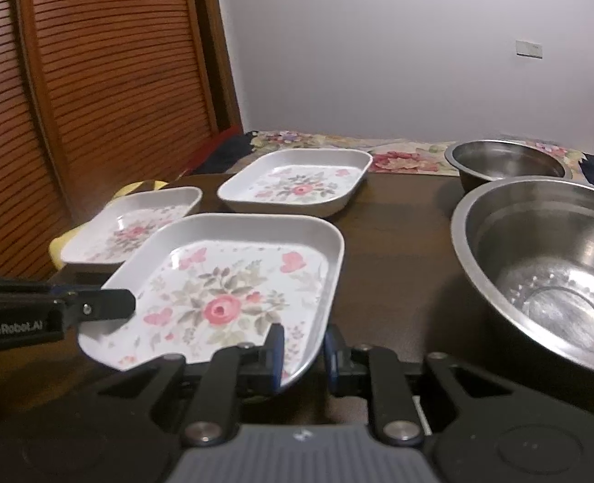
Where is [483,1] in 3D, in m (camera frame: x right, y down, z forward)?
(1.023, -1.353, 1.309)

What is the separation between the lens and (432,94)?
1.752 m

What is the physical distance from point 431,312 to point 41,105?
0.875 metres

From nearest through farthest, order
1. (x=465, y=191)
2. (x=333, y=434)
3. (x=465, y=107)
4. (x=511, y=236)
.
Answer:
(x=333, y=434)
(x=511, y=236)
(x=465, y=191)
(x=465, y=107)

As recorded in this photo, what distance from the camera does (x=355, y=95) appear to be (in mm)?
1934

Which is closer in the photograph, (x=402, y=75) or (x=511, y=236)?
(x=511, y=236)

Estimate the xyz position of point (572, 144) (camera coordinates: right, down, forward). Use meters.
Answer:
(1.692, -0.620, 1.500)

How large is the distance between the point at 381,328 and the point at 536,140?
2.107m

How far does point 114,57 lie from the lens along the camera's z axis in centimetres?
76.3

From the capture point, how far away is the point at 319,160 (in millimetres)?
416

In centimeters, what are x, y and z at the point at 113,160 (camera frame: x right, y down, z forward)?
(-52.2, -23.4, 84.4)

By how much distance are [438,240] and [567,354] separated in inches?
6.87

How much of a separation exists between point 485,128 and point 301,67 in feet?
3.951

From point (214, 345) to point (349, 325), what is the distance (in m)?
0.083

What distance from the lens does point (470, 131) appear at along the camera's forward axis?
177.6 cm

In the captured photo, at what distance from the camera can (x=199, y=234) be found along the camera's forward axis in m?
0.223

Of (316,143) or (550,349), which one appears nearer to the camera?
(550,349)

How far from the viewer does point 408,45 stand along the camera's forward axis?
163.9 centimetres

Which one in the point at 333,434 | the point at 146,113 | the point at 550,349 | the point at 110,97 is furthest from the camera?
the point at 146,113

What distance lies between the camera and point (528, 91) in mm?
1483

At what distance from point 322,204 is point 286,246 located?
0.101 m

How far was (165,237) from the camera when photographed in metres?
0.214

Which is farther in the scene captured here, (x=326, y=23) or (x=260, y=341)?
(x=326, y=23)
